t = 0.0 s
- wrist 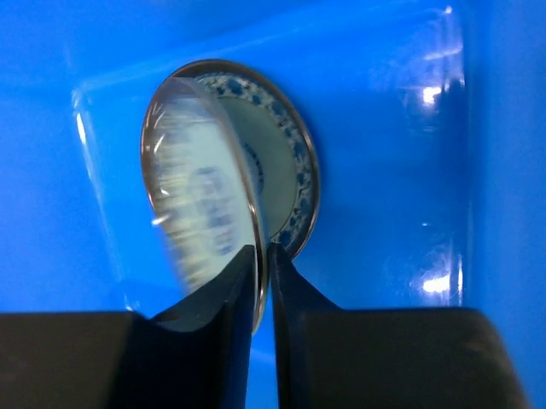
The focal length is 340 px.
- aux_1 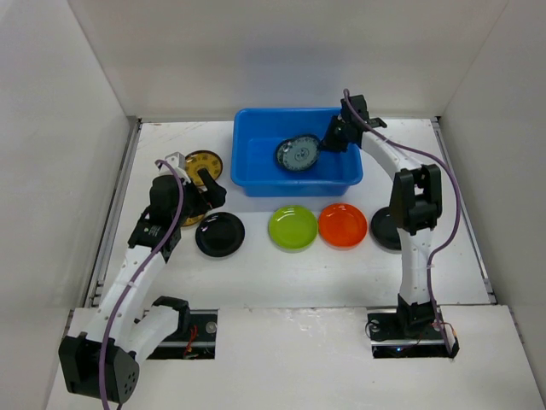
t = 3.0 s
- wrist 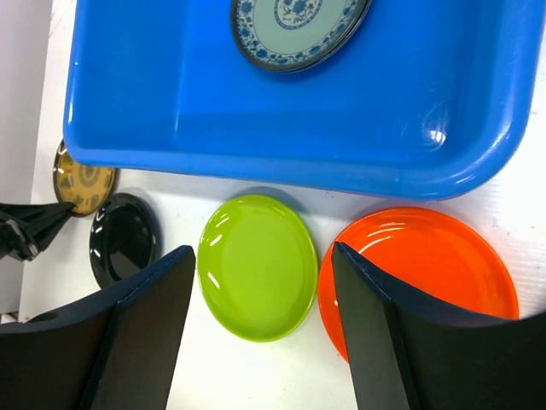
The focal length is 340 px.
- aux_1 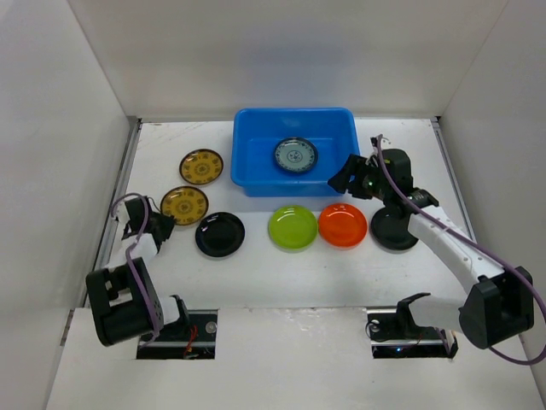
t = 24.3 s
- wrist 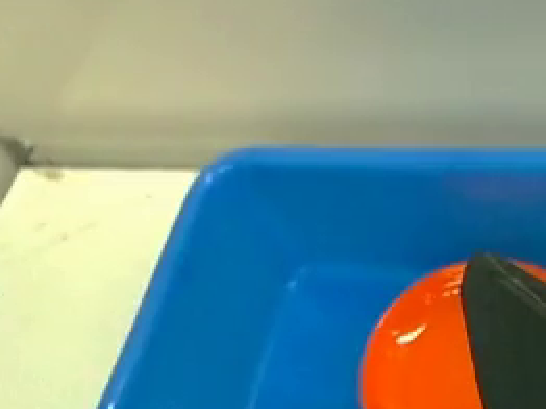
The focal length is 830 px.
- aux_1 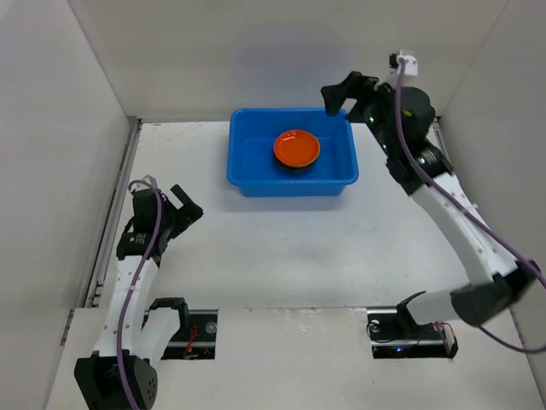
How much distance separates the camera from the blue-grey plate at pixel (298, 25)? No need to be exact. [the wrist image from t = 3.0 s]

around 13 inches

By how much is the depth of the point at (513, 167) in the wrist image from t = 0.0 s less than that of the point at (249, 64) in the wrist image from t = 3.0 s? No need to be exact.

9 inches

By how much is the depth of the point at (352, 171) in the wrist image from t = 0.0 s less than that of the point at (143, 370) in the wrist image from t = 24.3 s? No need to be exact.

13 inches

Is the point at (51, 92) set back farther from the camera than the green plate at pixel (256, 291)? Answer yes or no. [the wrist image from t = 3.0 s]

yes

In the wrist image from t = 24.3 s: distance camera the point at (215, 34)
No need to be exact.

around 26 inches

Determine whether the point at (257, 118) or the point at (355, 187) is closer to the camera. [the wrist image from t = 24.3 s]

the point at (355, 187)

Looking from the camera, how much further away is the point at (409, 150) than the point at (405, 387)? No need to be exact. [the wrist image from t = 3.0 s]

around 8 inches

